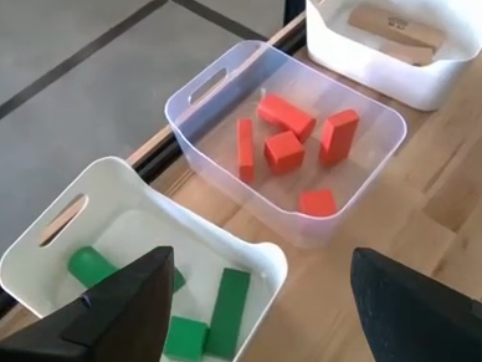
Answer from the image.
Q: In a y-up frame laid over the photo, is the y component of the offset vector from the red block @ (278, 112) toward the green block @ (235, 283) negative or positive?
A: negative
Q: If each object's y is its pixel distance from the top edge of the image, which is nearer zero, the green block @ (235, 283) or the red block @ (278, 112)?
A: the red block
